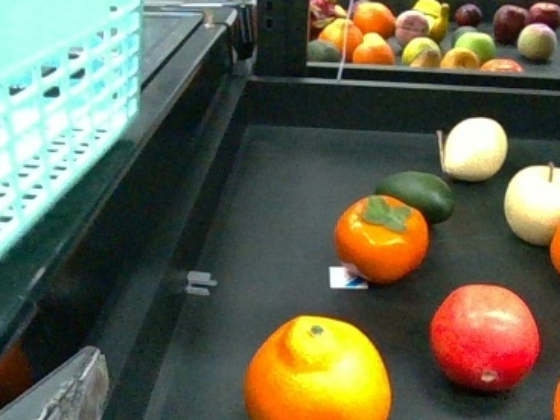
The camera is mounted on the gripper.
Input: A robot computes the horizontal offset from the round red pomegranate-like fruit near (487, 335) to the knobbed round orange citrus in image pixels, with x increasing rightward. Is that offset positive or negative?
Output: negative
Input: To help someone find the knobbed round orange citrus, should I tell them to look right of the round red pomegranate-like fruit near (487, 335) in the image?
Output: no
